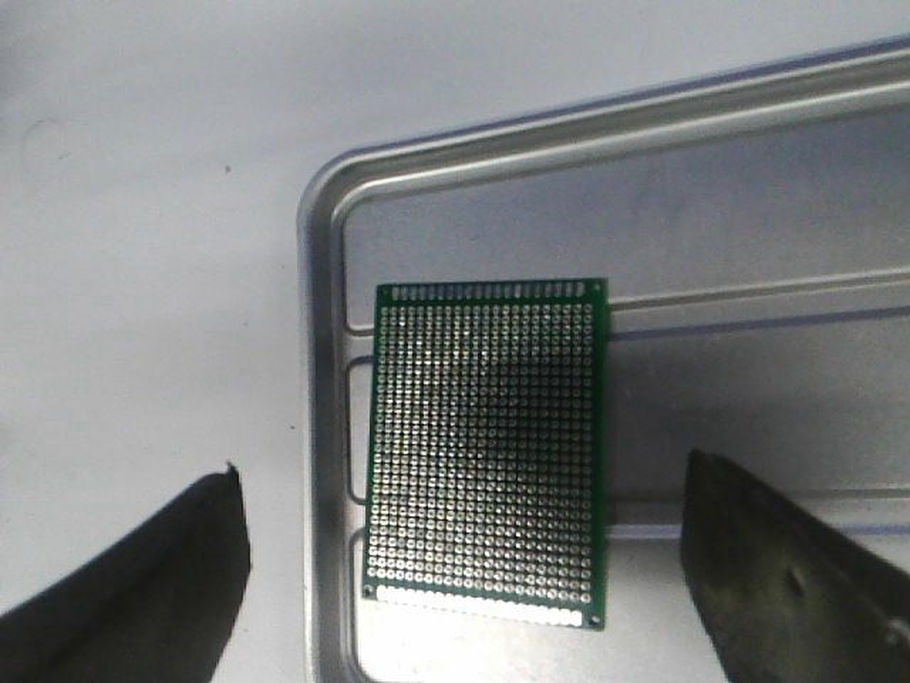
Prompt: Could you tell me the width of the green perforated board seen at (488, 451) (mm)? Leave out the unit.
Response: 60

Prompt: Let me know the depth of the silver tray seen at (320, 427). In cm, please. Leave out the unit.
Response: 18.7

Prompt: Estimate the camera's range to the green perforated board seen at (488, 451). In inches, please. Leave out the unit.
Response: 6.8

